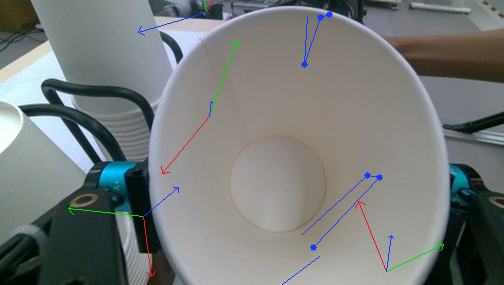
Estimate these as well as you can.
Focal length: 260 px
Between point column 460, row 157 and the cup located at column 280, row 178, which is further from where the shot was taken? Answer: I'd go with point column 460, row 157.
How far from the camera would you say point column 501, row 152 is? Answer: Looks like 110.2 centimetres.
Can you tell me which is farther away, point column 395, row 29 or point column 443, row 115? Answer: My answer is point column 395, row 29.
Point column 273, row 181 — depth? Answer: Approximately 13.2 centimetres.
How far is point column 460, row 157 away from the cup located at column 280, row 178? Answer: I'd say 128.8 centimetres.
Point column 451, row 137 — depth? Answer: The depth is 117.0 centimetres.
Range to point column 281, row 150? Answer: 13.4 centimetres.
